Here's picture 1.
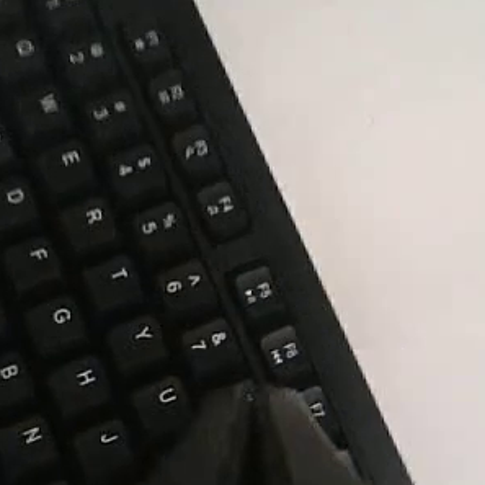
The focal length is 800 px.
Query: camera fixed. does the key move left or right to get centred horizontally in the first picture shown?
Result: right
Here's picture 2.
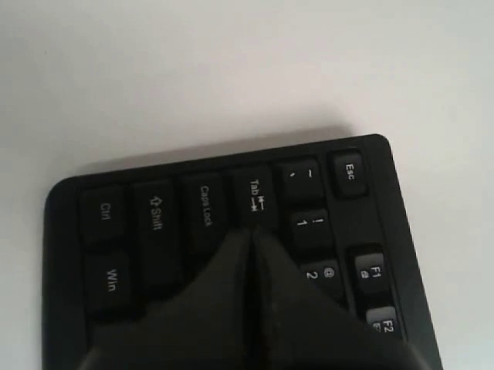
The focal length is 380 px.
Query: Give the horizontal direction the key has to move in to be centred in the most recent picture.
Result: right
